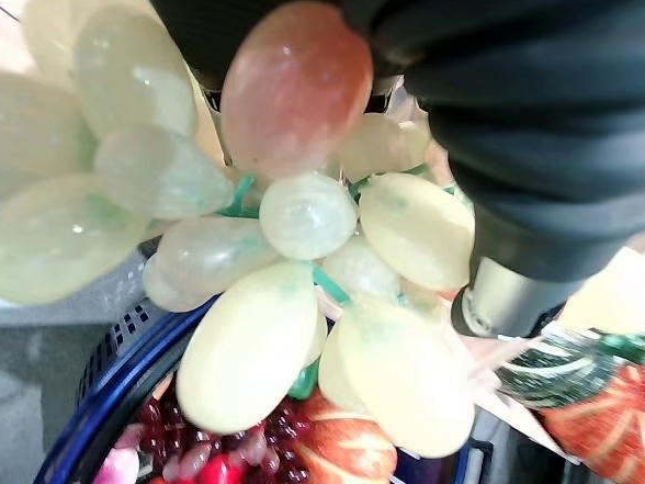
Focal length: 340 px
Who is nearer to the camera, point <217, 419> or point <177, 334>?
[A] point <177, 334>
[B] point <217, 419>
[B]
Now find how far point <358, 90> is from point <252, 160>.
[A] 1.9 inches
[B] 1.1 inches
[B]
From the camera, how far is point <246, 368>?
[A] 10.0 inches
[B] 4.4 inches
[C] 2.9 inches
[D] 6.7 inches
[C]
Do you think point <460, 429> or point <448, 144> is closer to the camera?
[A] point <460, 429>
[B] point <448, 144>
[B]
How far away does point <252, 160> sit from the point where this was shot?
[A] 3.2 inches
[B] 1.4 inches
[C] 2.1 inches
[A]
What's the camera depth reading for point <358, 90>?
[A] 2.6 inches
[B] 5.1 inches
[A]
Could you work out the distance between point <460, 429> and point <246, 368>?
[A] 2.1 inches
[B] 4.6 inches
[A]
